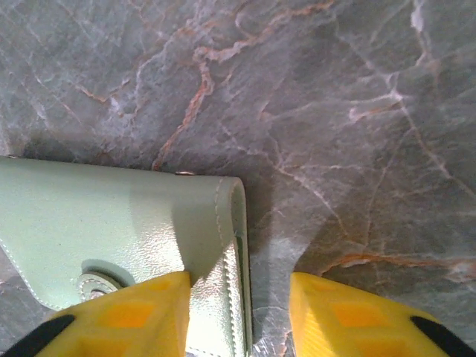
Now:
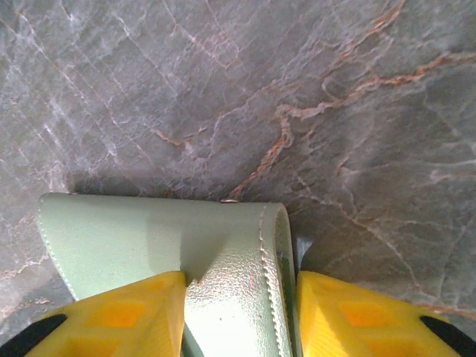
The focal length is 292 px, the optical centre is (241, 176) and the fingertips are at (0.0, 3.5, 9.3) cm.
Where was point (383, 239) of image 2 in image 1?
[310, 188]
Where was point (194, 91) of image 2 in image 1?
[112, 39]
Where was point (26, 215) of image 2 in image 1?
out of view
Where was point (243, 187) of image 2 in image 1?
[172, 142]
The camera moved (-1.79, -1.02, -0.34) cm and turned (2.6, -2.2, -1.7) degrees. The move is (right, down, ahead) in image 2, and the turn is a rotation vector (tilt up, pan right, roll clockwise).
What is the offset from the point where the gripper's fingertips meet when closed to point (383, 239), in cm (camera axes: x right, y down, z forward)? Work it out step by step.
Match in image 1: (310, 188)
Lens distortion: small
With the camera's turn undone = (310, 188) rotated by (-2.6, 2.2, 1.7) degrees = (322, 204)
Disparity in x = 322 - 383 = -61 px
Pixels from centre = 322 - 241 = 81 px
Depth = (focal length * move right - pixels from centre * move ahead) / disparity = (292 * (-1.79) - 81 * (-0.34)) / (-61) = (-522.68 - (-27.54)) / (-61) = -495.14 / (-61) = 8.1 cm
Right of the camera = (x - centre x) * depth / focal length = (383 - 241) * 8.1 / 292 = 3.9 cm
Down from the camera = (y - centre y) * depth / focal length = (239 - 176) * 8.1 / 292 = 1.7 cm
Offset = (right, down, depth) - fingertips = (3.9, 1.7, 8.1) - (0.0, 3.5, 9.3) = (3.9, -1.8, -1.2) cm
Between the fingers? no
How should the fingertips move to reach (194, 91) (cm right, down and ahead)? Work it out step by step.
Match in image 1: (112, 39)
Lens distortion: small
With the camera's turn undone = (112, 39) rotated by (-2.6, 2.2, 1.7) degrees = (131, 53)
Disparity in x = 131 - 194 = -63 px
Pixels from centre = 131 - 241 = -110 px
Depth = (focal length * move right - pixels from centre * move ahead) / disparity = (292 * (-1.79) - (-110) * (-0.34)) / (-63) = (-522.68 - 37.4) / (-63) = -560.08 / (-63) = 8.9 cm
Right of the camera = (x - centre x) * depth / focal length = (194 - 241) * 8.9 / 292 = -1.4 cm
Down from the camera = (y - centre y) * depth / focal length = (91 - 176) * 8.9 / 292 = -2.6 cm
Offset = (right, down, depth) - fingertips = (-1.4, -2.6, 8.9) - (0.0, 3.5, 9.3) = (-1.4, -6.1, -0.4) cm
Between the fingers? no
